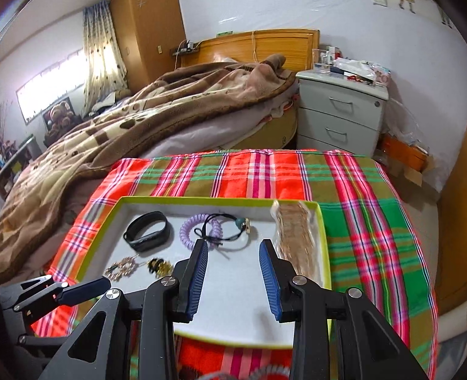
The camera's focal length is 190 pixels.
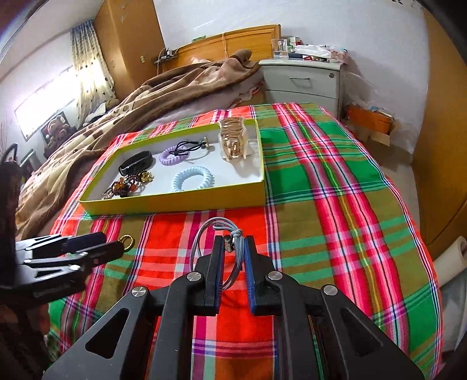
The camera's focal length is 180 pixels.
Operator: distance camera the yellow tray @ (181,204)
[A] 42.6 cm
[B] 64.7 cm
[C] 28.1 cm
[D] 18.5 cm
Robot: [D]
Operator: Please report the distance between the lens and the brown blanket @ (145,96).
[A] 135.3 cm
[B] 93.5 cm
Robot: [B]
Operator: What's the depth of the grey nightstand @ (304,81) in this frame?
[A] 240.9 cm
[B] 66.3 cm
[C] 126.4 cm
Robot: [B]
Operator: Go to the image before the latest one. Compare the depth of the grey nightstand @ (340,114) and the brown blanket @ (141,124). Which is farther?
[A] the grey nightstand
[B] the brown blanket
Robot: [A]
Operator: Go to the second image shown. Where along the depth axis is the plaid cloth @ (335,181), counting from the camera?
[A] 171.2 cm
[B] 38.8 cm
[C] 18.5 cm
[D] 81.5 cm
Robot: [C]
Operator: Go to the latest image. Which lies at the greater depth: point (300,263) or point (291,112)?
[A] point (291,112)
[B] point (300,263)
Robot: [A]
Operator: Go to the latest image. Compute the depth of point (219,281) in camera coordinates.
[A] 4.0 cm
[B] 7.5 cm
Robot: [B]
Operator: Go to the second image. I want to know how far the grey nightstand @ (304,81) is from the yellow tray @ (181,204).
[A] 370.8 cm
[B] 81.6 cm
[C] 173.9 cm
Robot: [B]
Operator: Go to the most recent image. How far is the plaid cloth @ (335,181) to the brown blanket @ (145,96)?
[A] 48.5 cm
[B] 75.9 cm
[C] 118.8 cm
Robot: [C]
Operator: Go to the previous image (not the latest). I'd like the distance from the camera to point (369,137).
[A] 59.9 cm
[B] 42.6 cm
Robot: [A]
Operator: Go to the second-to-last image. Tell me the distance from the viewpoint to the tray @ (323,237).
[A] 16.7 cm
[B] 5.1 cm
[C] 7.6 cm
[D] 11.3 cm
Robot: [A]
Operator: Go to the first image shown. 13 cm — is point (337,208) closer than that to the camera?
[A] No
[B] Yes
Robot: [A]
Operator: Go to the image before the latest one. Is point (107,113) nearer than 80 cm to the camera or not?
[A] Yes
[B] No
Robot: [B]
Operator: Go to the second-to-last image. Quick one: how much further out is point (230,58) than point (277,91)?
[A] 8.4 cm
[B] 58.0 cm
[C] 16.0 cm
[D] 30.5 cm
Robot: [B]
